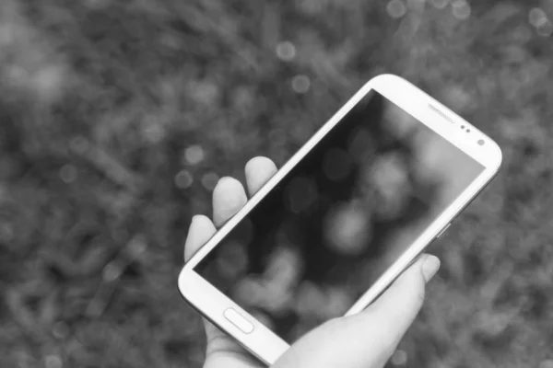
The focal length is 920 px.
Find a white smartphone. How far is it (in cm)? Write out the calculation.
Location: (339, 218)
Edges: (212, 320), (461, 119)
Size in pixels = √((461 - 212)² + (320 - 119)²) = 320 px
Actual size ≈ 15.3 cm
Depth = focal length · actual size / size in pixels = 920 · 15.3 / 320 = 44.0 cm
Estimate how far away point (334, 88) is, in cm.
51.2
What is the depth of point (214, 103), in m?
0.518
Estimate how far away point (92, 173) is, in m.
0.514
